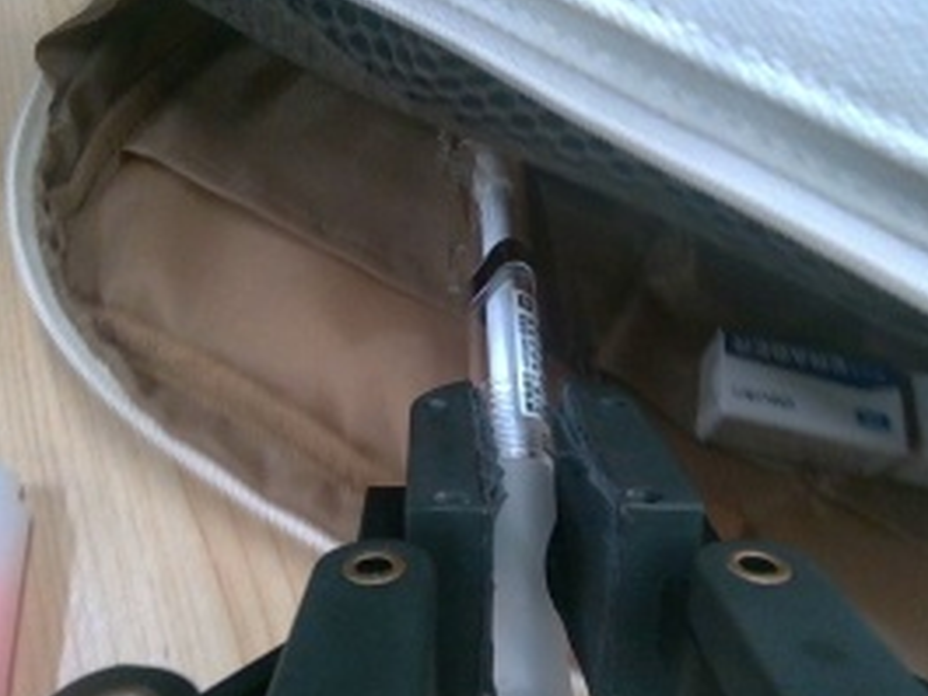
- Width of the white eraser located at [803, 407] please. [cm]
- 2.0 cm
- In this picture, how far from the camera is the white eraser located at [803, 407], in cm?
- 12.7 cm
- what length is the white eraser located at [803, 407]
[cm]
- 3.3 cm
